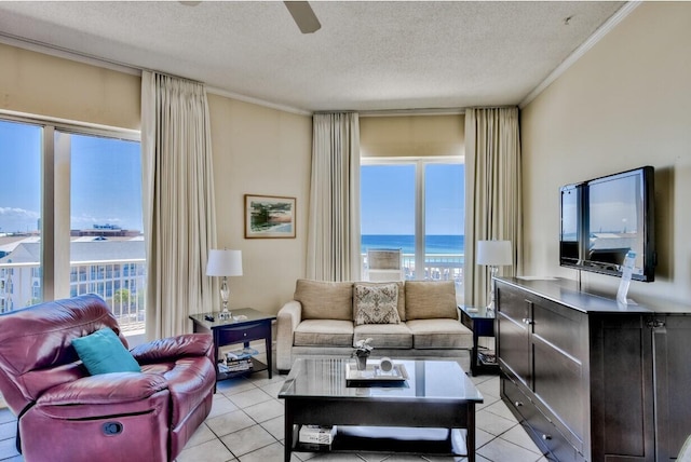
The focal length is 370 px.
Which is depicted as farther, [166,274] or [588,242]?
[166,274]

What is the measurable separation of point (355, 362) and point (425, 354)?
44.2 inches

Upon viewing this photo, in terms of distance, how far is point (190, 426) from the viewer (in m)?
2.31

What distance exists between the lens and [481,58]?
3.18 meters

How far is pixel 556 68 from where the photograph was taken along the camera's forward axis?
11.0ft

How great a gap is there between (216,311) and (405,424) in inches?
94.2

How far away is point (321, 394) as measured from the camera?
2168 millimetres

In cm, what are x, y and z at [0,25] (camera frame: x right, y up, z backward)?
(-251, 150, -268)

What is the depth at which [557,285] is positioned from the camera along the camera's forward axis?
8.59 feet

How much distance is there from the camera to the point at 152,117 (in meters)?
3.46

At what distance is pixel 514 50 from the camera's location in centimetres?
303

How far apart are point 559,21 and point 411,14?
1066mm

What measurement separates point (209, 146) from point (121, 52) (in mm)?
1082

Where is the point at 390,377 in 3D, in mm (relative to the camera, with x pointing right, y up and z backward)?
(289, -942, -2371)

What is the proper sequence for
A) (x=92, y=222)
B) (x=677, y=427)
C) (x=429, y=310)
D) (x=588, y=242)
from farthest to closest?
(x=429, y=310)
(x=92, y=222)
(x=588, y=242)
(x=677, y=427)

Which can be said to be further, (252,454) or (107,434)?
(252,454)

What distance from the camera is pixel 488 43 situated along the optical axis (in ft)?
9.59

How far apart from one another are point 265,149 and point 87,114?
173 cm

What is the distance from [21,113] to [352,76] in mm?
2778

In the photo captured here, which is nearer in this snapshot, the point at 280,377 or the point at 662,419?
the point at 662,419

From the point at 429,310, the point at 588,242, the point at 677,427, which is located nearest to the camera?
the point at 677,427

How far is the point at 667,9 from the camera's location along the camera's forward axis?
2098mm

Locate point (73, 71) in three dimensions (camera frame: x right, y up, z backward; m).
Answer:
(-2.32, 1.36, -3.15)
